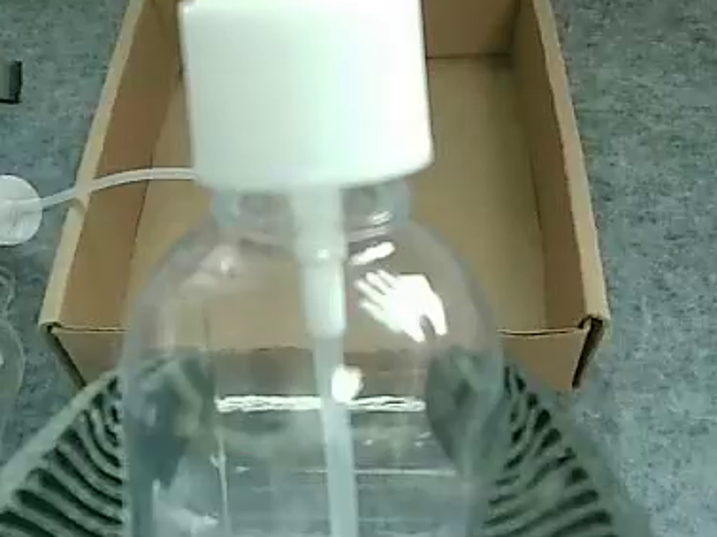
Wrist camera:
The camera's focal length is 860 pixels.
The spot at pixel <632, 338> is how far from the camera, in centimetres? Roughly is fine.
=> Somewhere near 27 centimetres.
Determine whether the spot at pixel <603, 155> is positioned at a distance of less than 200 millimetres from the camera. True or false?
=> False.
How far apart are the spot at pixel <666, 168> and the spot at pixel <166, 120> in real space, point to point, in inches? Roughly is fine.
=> My estimate is 7 inches.
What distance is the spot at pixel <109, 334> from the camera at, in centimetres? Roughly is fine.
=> 23 centimetres from the camera.
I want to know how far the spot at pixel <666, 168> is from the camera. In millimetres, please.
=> The depth is 304 millimetres.
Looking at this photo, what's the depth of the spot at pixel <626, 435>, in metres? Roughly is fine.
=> It's 0.25 metres away.
